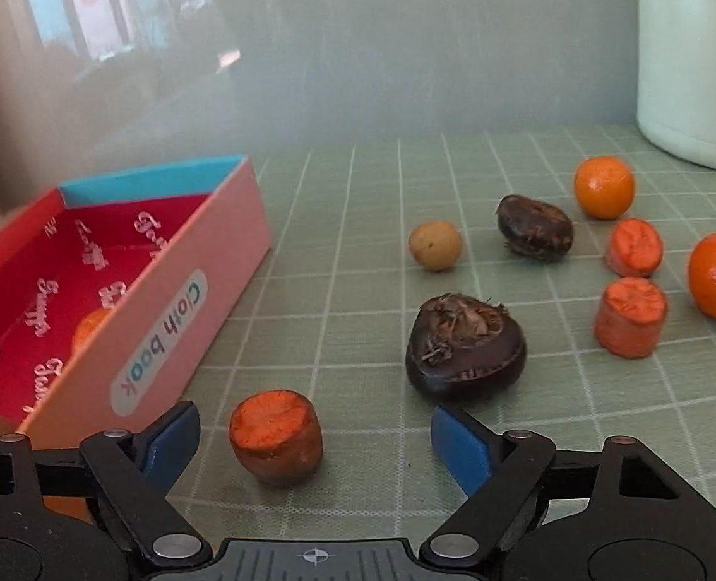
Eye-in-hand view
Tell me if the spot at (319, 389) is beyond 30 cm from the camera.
nope
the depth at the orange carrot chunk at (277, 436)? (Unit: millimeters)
Maybe 144 mm.
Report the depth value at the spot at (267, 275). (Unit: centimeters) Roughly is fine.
It's roughly 27 cm from the lens.
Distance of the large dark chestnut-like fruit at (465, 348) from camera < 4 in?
nope
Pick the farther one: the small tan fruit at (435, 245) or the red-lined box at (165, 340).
It would be the small tan fruit.
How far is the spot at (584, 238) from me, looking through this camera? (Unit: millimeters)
The depth is 252 mm.
